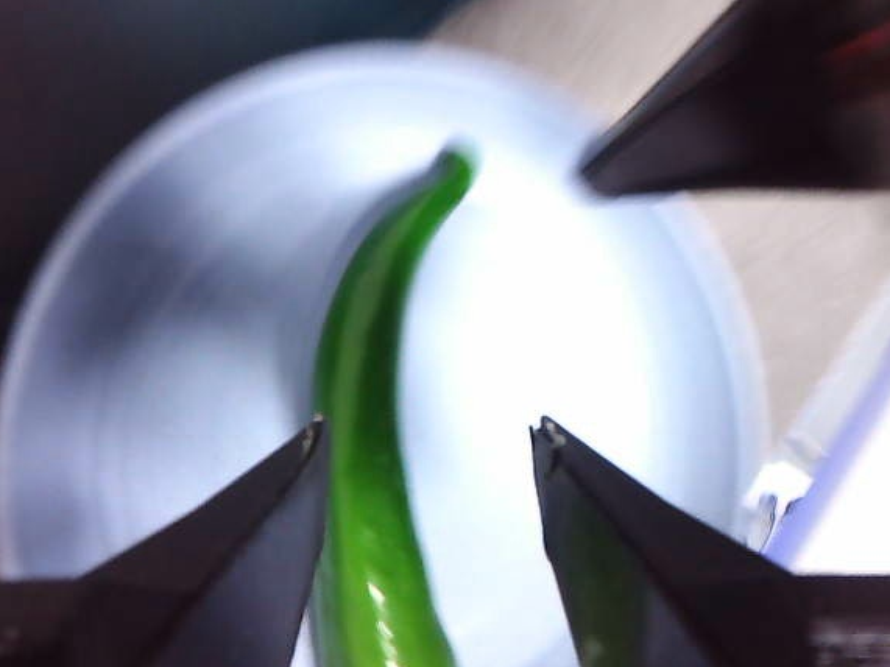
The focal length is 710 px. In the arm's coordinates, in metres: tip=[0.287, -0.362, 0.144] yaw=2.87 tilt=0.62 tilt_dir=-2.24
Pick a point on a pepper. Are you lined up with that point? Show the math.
Pepper: pixel (376, 616)
Where the gripper would land if lowered straight down: (359, 445)
Offset right in the picture: about 0.005 m
Offset up in the picture: about -0.047 m
Picture right, in the arm's axes = (cos(yaw), sin(yaw)) = (cos(2.87), sin(2.87)) = (-0.963, 0.268)
Picture up, in the arm's axes = (-sin(yaw), cos(yaw)) = (-0.268, -0.963)
Move = offset right * picture right + offset up * picture up = 0.005 * (-0.963, 0.268) + (-0.047) * (-0.268, -0.963) = (0.008, 0.047) m
Goal = tip + move = (0.287, -0.362) + (0.008, 0.047) = (0.295, -0.315) m
Distance to move = sqrt(0.008^2 + 0.047^2) = 0.048 m
Lined up (within 0.02 m)? 0.048 >= 0.02, so no
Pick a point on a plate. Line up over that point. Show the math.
Plate: pixel (572, 306)
Where the gripper would land if lowered straight down: (359, 445)
Offset right in the picture: about 0.088 m
Offset up in the picture: about 0.053 m
Picture right, in the arm's axes = (cos(yaw), sin(yaw)) = (cos(2.87), sin(2.87)) = (-0.963, 0.268)
Picture up, in the arm's axes = (-sin(yaw), cos(yaw)) = (-0.268, -0.963)
Move = offset right * picture right + offset up * picture up = 0.088 * (-0.963, 0.268) + 0.053 * (-0.268, -0.963) = (-0.099, -0.027) m
Goal = tip + move = (0.287, -0.362) + (-0.099, -0.027) = (0.188, -0.389) m
Distance to move = sqrt((-0.099)^2 + (-0.027)^2) = 0.103 m
Lined up before moving (within 0.02 m)? 0.103 >= 0.02, so no
